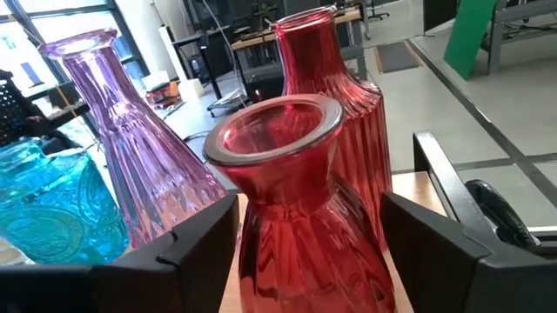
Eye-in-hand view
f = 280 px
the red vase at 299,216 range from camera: 81 millimeters
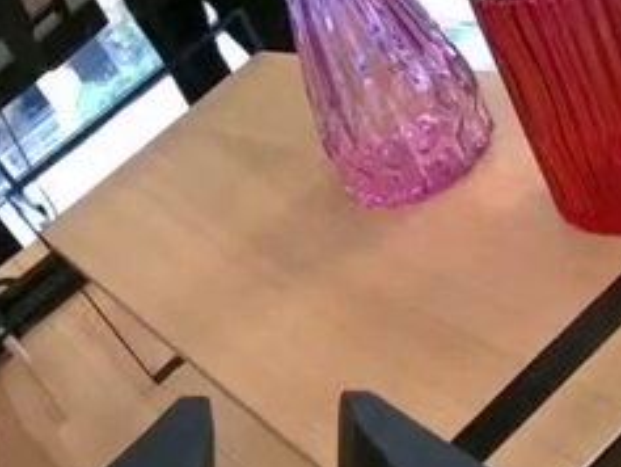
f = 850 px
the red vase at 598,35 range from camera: 248 millimeters
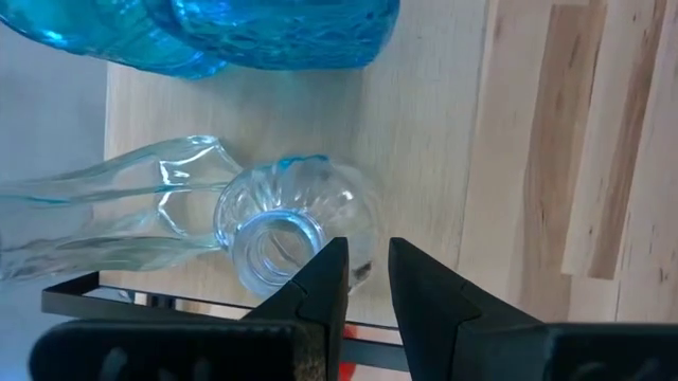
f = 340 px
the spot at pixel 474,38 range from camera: 162 millimeters
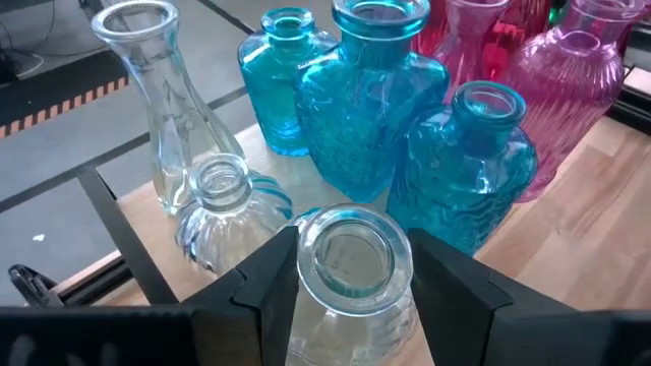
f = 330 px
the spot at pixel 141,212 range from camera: 230 millimeters
